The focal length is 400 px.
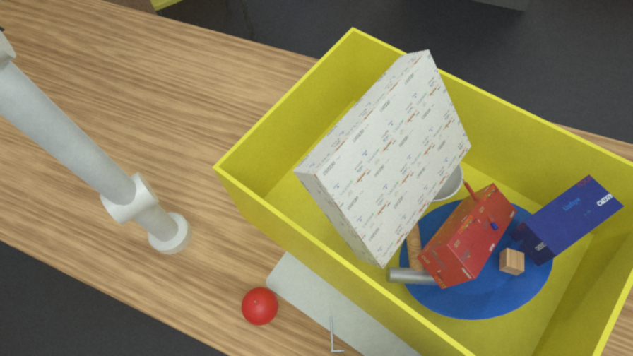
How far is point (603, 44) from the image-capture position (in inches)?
78.85

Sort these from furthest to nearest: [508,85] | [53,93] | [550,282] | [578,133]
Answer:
[508,85], [53,93], [578,133], [550,282]

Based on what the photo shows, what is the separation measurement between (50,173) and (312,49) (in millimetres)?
1485

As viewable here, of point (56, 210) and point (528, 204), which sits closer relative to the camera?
point (528, 204)

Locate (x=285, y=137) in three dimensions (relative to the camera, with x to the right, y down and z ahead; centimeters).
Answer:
(-6.4, -8.2, 81.4)

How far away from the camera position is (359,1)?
2.285 m

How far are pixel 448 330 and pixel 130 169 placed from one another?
774 mm

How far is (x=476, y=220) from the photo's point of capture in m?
0.653

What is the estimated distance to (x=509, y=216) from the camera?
0.700 metres

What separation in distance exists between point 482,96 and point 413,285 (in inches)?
14.19

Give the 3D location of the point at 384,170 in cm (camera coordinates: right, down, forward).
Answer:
(10.3, -1.1, 61.0)

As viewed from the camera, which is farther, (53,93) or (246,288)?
(53,93)

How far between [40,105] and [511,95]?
1923 mm

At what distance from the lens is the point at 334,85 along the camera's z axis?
0.869 metres

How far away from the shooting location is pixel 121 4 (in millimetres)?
1539

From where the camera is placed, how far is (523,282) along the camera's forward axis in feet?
2.147

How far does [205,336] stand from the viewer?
2.500ft

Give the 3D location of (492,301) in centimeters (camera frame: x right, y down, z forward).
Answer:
(28.6, 20.1, 65.4)

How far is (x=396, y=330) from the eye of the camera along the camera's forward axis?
0.693m

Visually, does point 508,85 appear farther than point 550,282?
Yes

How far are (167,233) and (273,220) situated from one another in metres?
0.257

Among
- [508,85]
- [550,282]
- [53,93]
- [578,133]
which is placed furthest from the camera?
[508,85]

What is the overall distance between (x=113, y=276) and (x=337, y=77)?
62.5 cm
